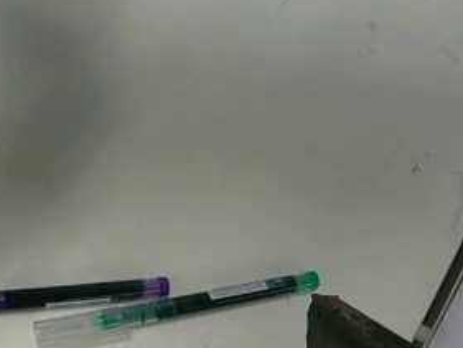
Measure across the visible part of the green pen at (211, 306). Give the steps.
Real size ≈ 14.1 cm
Endpoints: (37, 339), (318, 286)
Size in the image = √((318 − 37)² + (339 − 286)²) = 286 px
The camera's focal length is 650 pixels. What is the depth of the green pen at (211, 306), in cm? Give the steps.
Depth = focal length × real size / size in the image = 650 × 14.1 / 286 = 32.0 cm
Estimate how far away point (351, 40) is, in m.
0.369
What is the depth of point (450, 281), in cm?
34.6
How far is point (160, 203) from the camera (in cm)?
32.1
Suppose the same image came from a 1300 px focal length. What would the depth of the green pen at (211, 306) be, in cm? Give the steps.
Depth = focal length × real size / size in the image = 1300 × 14.1 / 286 = 64.1 cm
